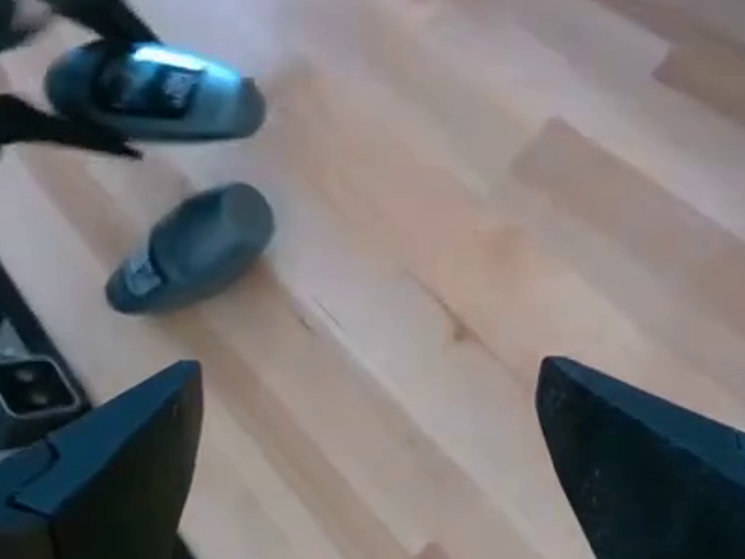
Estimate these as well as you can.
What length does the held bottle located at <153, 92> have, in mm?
95
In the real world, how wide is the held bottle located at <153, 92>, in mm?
43
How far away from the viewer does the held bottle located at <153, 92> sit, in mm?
251
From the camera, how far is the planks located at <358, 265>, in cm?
28.3
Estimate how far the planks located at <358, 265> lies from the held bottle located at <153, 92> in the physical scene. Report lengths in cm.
11.6
